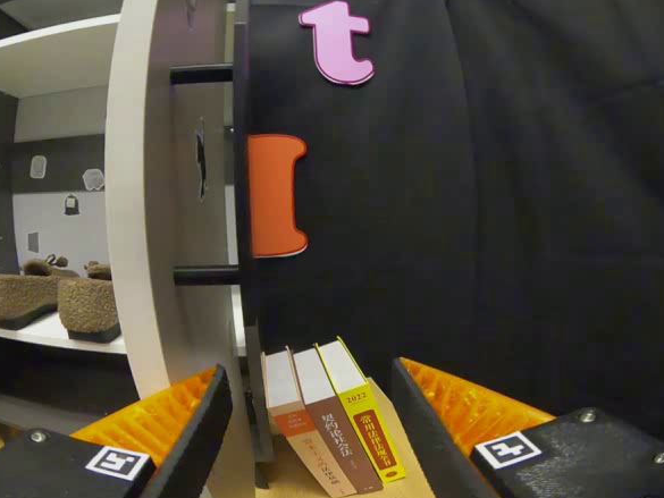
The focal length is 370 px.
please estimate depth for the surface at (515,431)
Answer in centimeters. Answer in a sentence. The surface at (515,431) has a depth from the camera of 9.2 cm.
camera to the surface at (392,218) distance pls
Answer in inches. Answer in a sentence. Relative to the camera, the surface at (392,218) sits at a depth of 34.2 in.
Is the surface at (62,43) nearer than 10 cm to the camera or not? No.
